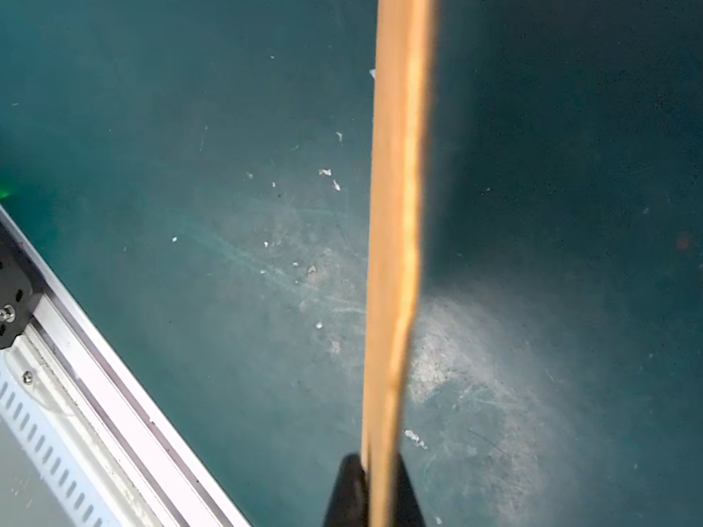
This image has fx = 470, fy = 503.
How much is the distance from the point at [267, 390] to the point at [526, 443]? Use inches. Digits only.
6.1
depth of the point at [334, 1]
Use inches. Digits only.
10.3
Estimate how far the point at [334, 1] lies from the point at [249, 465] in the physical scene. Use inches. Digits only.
10.8
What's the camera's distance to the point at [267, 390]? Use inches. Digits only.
12.2
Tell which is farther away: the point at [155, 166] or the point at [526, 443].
point at [155, 166]
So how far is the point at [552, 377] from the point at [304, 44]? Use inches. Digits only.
8.6
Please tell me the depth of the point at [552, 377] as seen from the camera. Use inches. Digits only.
9.5
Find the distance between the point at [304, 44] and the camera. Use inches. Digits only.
10.7
